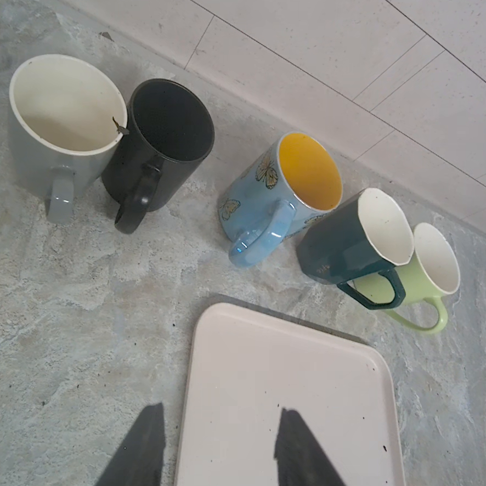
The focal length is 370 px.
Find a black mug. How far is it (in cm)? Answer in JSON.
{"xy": [166, 116], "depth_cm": 35.8}
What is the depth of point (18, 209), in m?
0.319
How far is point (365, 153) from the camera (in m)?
0.642
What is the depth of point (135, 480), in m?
0.067
